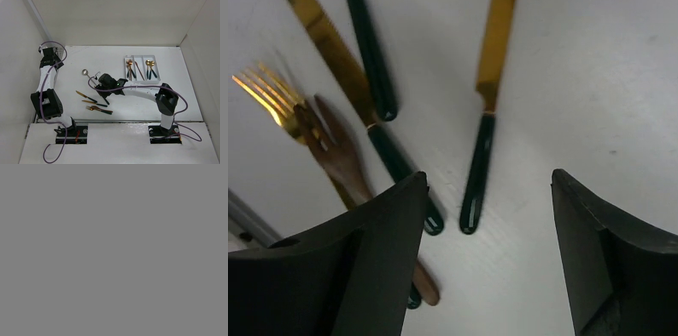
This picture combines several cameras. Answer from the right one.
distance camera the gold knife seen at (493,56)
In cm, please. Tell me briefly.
The depth is 20.7cm.
